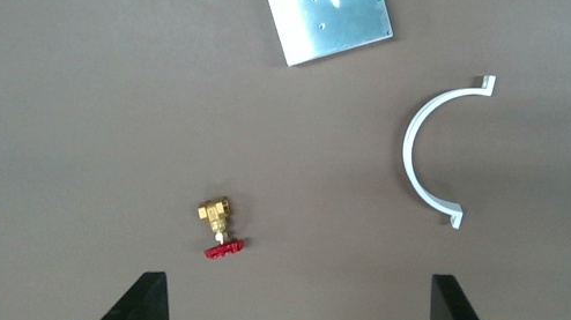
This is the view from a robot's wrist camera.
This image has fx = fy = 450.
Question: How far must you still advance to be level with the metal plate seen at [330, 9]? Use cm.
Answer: around 37.7 cm

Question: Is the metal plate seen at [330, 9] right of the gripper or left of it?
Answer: right

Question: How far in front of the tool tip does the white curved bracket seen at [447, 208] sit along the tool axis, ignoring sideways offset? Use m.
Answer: around 0.403 m

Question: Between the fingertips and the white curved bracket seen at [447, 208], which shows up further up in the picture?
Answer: the white curved bracket seen at [447, 208]

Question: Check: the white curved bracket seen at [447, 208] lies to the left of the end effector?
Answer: no

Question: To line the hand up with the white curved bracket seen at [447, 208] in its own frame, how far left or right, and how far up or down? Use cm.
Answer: right 16.4 cm, down 7.4 cm

